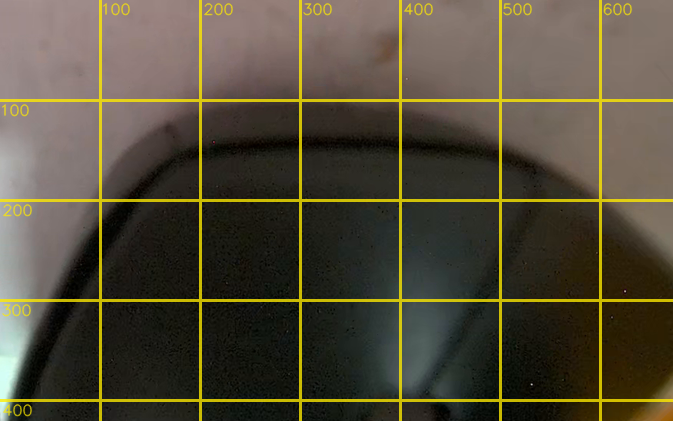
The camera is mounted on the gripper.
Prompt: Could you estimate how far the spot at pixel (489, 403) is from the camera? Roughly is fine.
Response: Somewhere near 0.07m.

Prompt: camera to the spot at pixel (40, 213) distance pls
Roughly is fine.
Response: Roughly 0.06m.

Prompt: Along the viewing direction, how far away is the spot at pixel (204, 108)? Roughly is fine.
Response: I'd say 0.04m.

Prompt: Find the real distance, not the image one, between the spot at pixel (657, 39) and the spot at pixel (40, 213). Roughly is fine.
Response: They're about 0.06m apart.

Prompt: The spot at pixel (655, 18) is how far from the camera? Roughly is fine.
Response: 0.04m from the camera.

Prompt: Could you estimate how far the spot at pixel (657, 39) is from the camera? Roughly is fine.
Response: I'd estimate 0.04m.

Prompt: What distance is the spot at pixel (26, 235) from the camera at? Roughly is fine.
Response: 0.06m from the camera.

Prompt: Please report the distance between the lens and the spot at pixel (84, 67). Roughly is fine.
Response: The depth is 0.04m.

